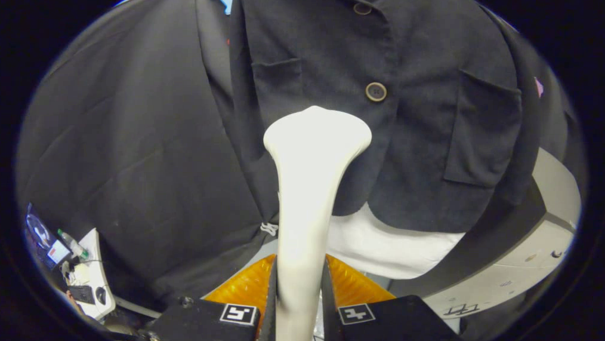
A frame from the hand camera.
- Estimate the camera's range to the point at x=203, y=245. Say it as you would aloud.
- Thirty-nine inches
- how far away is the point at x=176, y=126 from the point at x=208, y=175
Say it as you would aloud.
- Thirteen inches
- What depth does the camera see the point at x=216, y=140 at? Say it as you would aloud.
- Thirty-five inches
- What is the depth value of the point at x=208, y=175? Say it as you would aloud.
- Thirty-six inches
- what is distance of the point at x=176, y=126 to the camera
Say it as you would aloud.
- Twenty-seven inches
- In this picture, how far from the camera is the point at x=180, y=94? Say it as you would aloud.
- Twenty-six inches
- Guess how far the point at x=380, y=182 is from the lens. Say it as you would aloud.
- Nine inches
